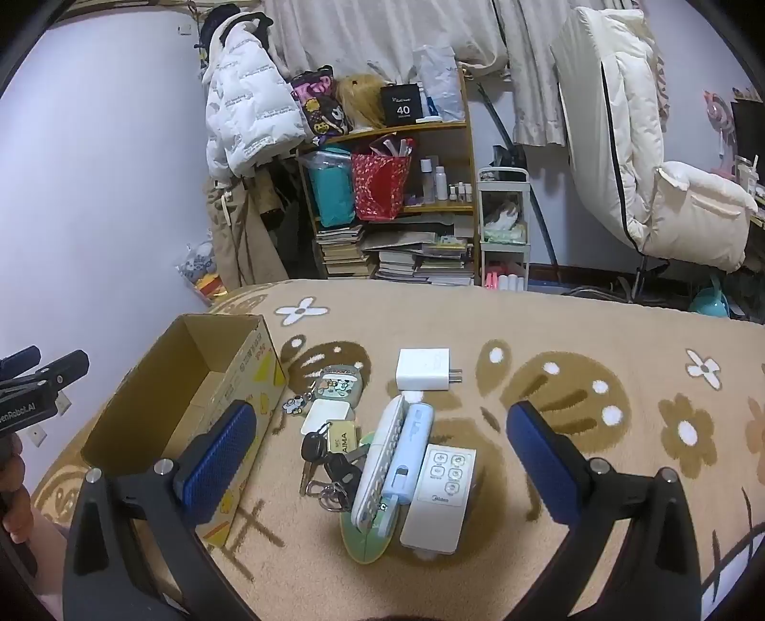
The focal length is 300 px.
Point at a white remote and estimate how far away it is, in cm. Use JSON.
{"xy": [436, 512], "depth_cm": 20.9}
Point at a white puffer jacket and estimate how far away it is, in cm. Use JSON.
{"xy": [256, 122], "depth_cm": 72.2}
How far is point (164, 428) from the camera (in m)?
0.29
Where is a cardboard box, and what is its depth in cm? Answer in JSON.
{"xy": [208, 361], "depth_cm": 38.5}
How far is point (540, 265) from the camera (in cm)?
127.5
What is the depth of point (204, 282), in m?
1.17
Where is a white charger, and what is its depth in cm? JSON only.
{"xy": [423, 369], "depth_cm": 33.7}
